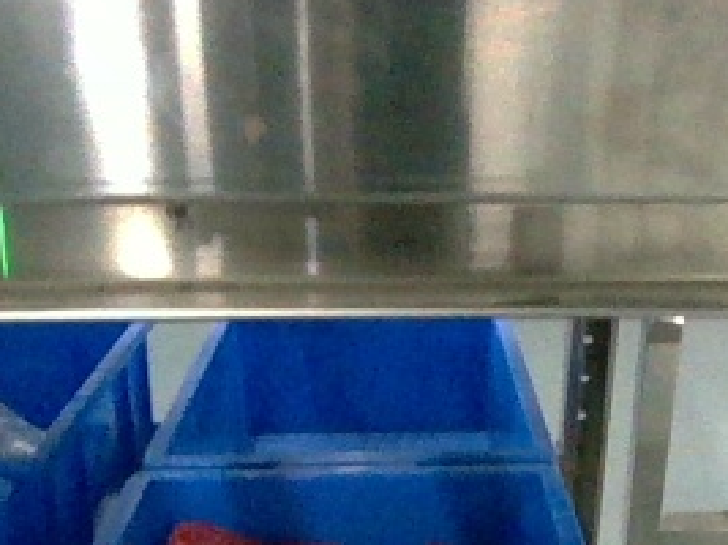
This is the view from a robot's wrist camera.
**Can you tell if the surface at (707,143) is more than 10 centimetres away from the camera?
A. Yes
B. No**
A

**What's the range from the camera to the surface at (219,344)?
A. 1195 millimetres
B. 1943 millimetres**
A

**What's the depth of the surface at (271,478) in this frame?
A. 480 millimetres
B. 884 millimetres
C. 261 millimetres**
B

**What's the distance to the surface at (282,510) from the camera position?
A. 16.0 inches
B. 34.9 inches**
B

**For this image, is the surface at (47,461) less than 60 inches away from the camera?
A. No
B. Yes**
B

